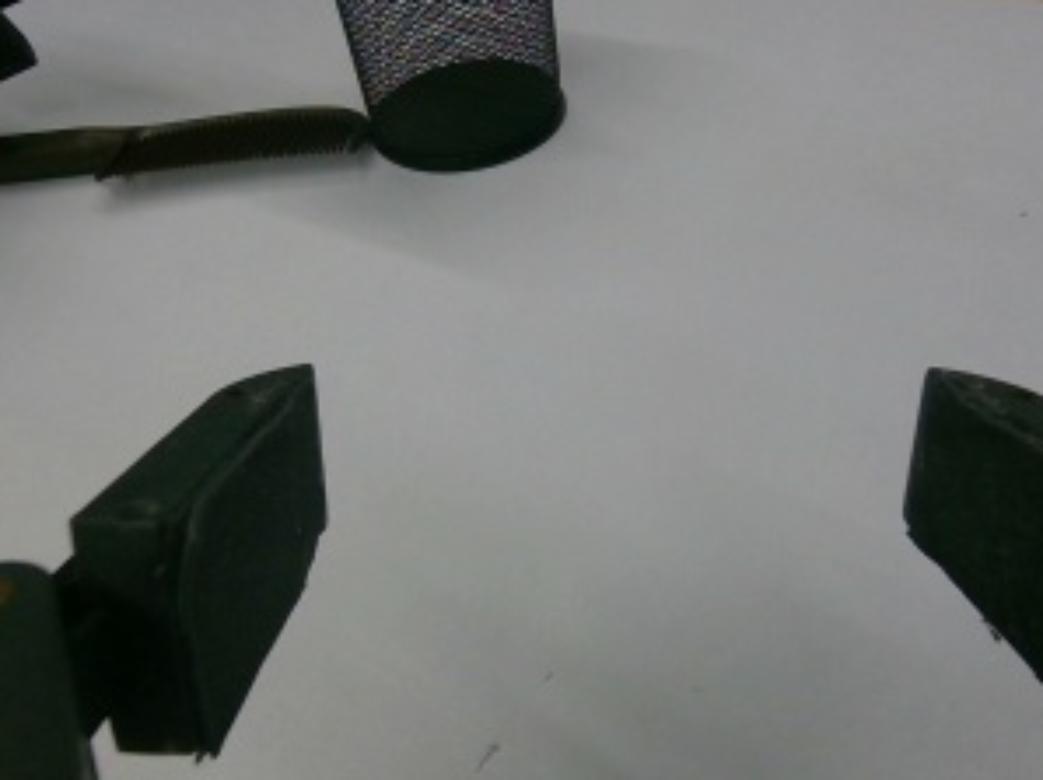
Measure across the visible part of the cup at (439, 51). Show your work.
Real span ≈ 7.5 cm
Edge pixels: (356, 60), (555, 39)
Apparent span = √((555 − 356)² + (60 − 39)²) = 200 px
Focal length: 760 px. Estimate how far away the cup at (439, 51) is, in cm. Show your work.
Distance = focal length × real span / apparent span = 760 × 7.5 / 200 = 28.5 cm
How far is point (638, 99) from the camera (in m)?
0.322
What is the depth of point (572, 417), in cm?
20.9
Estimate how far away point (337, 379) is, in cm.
22.9
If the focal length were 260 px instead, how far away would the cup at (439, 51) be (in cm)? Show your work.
Distance = focal length × real span / apparent span = 260 × 7.5 / 200 = 9.8 cm
